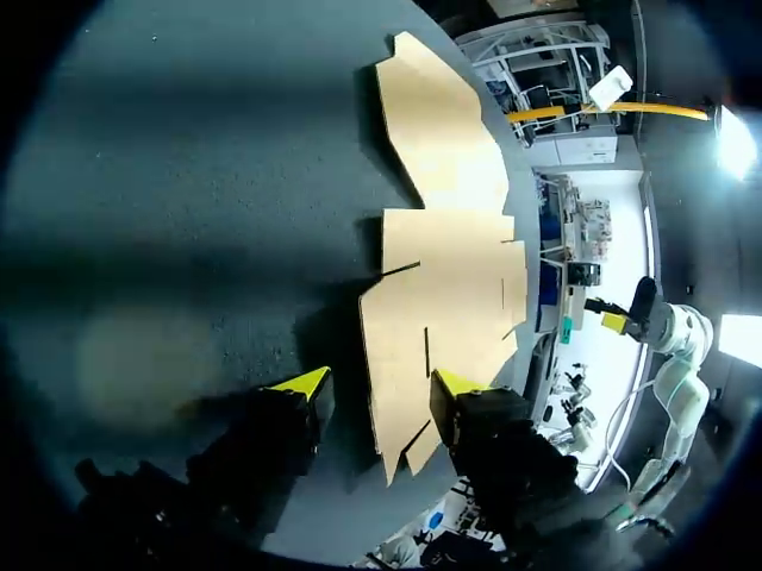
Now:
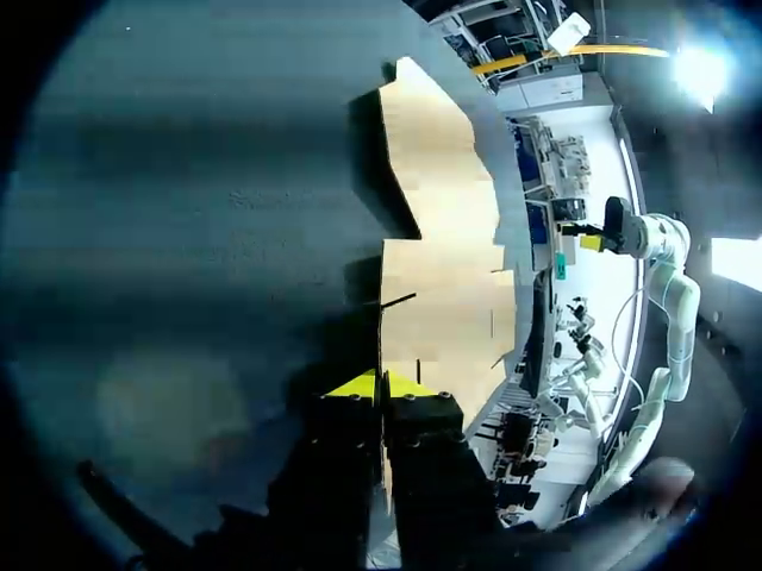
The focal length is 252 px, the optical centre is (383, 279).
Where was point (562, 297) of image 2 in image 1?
[562, 362]
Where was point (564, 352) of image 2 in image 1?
[554, 417]
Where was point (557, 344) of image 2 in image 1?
[549, 407]
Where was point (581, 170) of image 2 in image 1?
[602, 235]
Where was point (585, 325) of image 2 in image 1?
[580, 394]
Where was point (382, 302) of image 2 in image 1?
moved
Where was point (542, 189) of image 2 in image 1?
[560, 250]
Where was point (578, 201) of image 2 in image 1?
[594, 267]
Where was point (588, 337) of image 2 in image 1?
[580, 409]
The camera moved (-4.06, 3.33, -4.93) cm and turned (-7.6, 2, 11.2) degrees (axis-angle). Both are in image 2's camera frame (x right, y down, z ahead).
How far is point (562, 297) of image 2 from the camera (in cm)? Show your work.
In image 1: (562, 362)
Lens distortion: too large to triangulate
Depth by eye ≈ 376.9 cm
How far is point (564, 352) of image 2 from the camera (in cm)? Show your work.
In image 1: (554, 417)
Lens distortion: too large to triangulate
Depth by eye ≈ 346.8 cm
